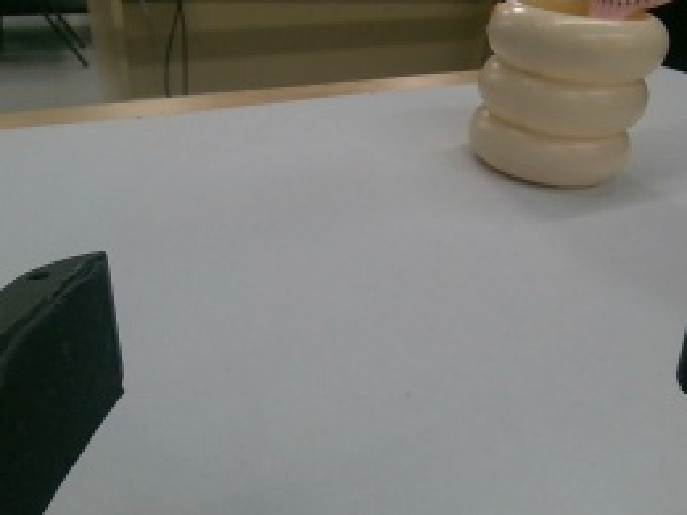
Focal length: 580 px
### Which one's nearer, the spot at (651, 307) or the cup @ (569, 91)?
The spot at (651, 307), I think.

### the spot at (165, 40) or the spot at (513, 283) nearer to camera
The spot at (513, 283), I think.

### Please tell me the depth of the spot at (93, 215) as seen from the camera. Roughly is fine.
Approximately 296 mm.

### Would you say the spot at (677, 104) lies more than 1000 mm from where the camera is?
no

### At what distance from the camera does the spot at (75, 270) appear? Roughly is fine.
That's 82 mm.

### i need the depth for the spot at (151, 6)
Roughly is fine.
Estimated at 1432 mm.

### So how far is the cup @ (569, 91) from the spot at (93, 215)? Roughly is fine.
I get 271 mm.

